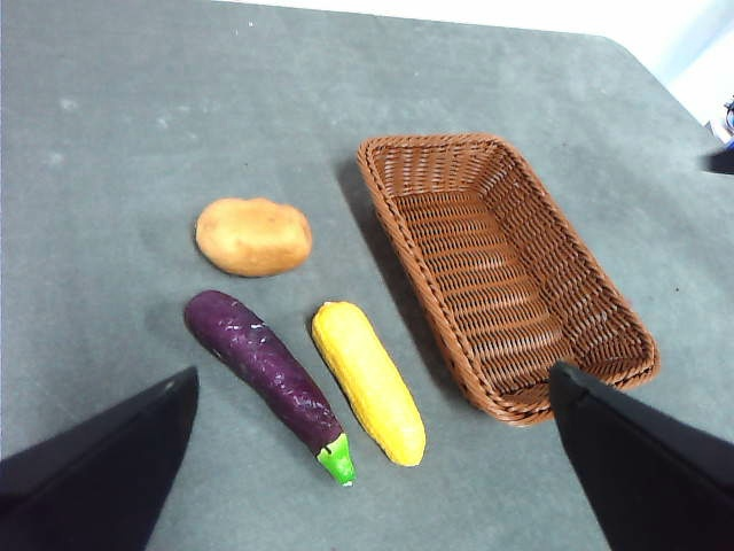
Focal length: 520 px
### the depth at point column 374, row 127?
0.614 m

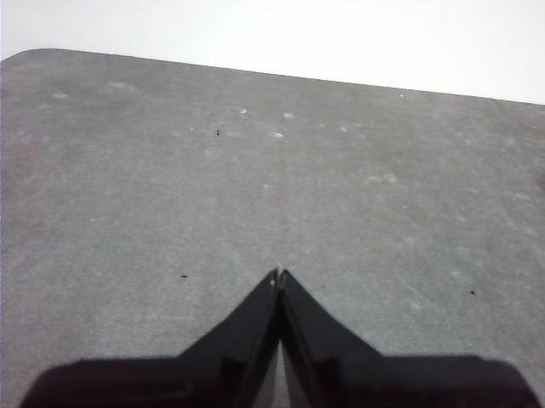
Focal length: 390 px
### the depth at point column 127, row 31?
0.668 m

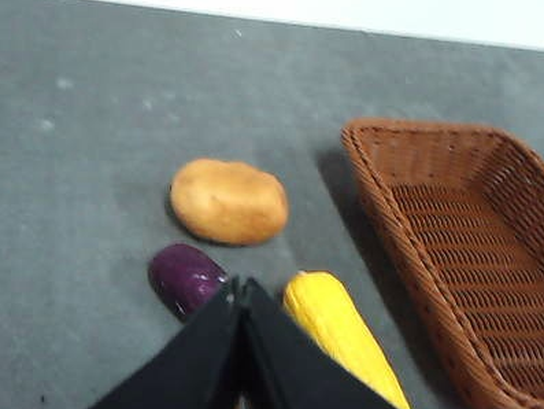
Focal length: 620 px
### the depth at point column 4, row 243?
0.423 m

